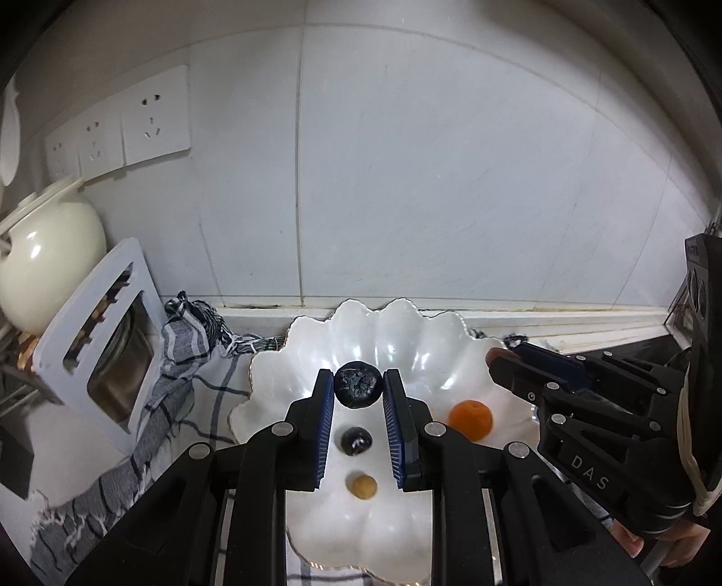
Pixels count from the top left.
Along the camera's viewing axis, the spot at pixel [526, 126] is 8 inches out.
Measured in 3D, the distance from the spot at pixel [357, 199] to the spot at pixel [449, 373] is 8 inches.
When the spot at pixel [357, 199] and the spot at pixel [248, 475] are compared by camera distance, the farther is the spot at pixel [357, 199].
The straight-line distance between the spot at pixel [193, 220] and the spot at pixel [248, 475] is 11 inches.
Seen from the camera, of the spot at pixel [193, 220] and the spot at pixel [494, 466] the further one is the spot at pixel [193, 220].
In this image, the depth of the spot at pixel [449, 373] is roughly 12 inches.
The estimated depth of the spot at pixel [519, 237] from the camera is 11 inches.
